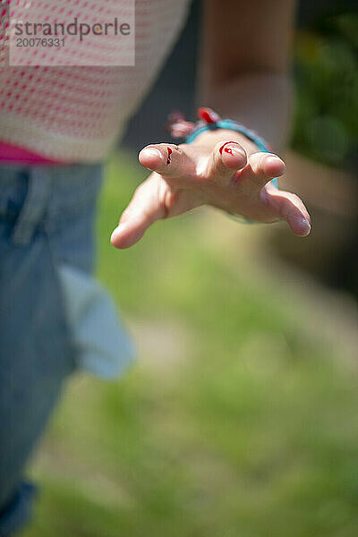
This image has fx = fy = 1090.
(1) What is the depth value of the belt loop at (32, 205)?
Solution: 0.749 metres
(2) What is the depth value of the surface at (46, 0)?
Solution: 0.675 metres
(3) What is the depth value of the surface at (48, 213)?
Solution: 0.771 metres
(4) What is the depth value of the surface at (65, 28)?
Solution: 0.694 metres
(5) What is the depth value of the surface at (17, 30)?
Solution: 0.674 metres
